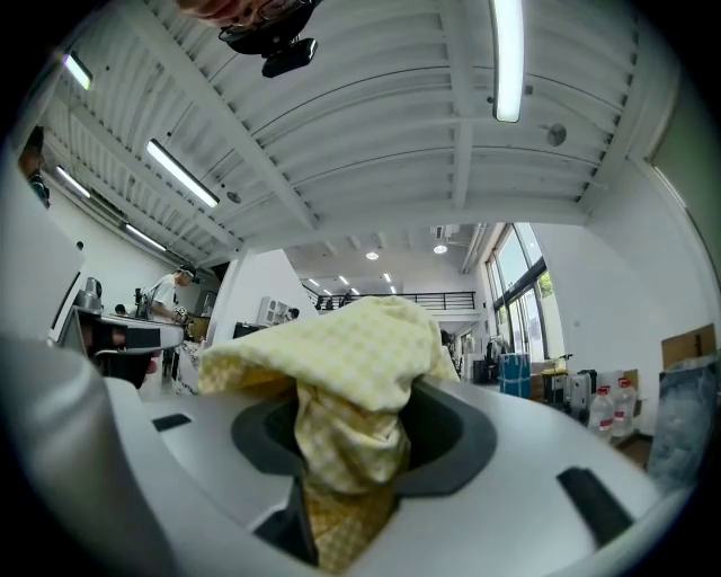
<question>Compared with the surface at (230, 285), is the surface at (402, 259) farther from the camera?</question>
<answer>Yes</answer>
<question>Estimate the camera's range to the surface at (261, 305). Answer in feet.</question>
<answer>Roughly 13.1 ft</answer>
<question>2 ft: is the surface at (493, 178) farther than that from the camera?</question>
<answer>Yes</answer>
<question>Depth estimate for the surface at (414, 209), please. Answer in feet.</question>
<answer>Roughly 6.2 ft</answer>
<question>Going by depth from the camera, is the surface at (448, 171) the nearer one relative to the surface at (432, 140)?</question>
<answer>No</answer>
